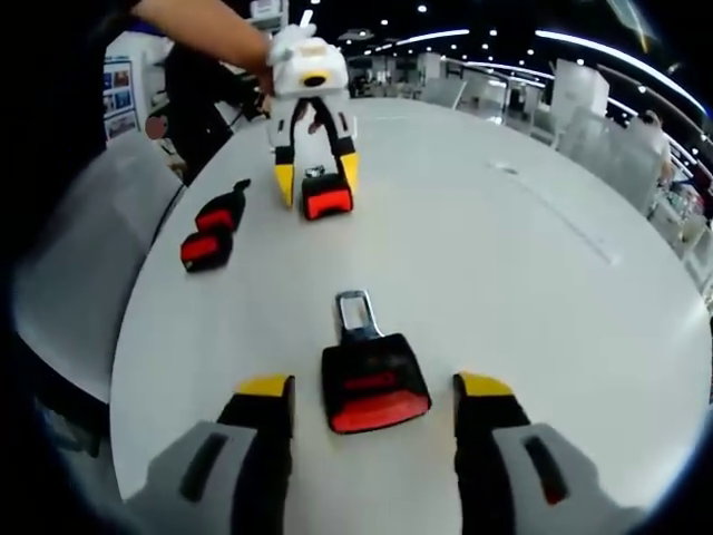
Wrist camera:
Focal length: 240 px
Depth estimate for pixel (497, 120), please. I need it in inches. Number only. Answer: 159.2
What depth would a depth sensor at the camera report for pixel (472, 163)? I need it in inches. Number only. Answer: 14.6
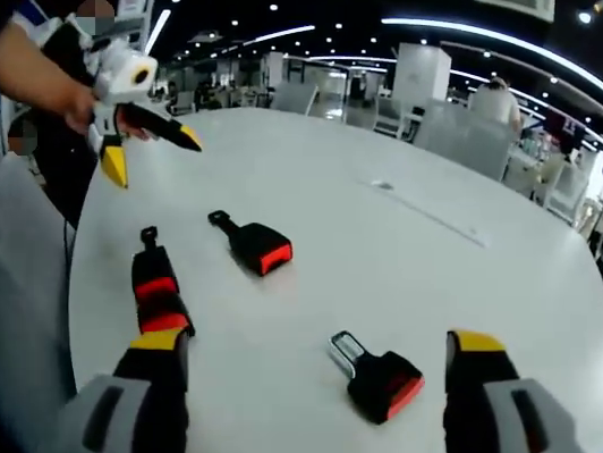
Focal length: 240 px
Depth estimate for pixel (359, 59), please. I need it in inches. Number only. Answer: 200.8
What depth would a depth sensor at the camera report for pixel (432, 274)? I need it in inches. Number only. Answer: 11.1
